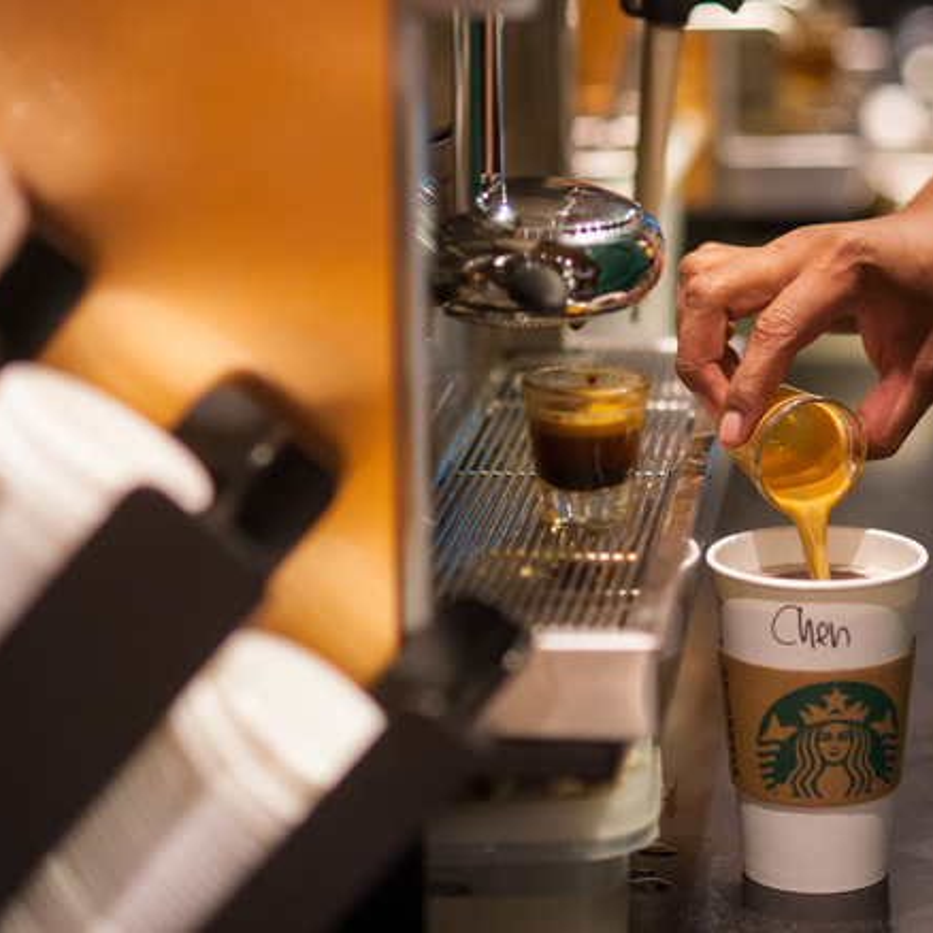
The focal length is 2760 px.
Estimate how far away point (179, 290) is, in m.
0.97
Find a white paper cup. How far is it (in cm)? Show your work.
Location: (814, 701)
Opposite edges: (814, 893), (831, 531)
Apparent size = √((831 − 814)² + (893 − 531)²) = 362 px
Actual size ≈ 14.4 cm
Depth = focal length × actual size / apparent size = 2760 × 14.4 / 362 = 109.8 cm
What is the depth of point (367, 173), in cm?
94.9
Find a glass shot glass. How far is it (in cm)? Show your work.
Location: (584, 439)
Opposite edges: (584, 365), (584, 525)
Apparent size = 525 − 365 = 160 px
Actual size ≈ 6.8 cm
Depth = focal length × actual size / apparent size = 2760 × 6.8 / 160 = 117.3 cm
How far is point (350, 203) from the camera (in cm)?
95.3
